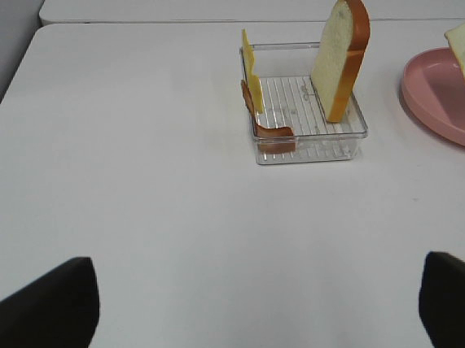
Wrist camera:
The straight-line distance between the gripper tips and the slice near (344, 40) is 409 mm.
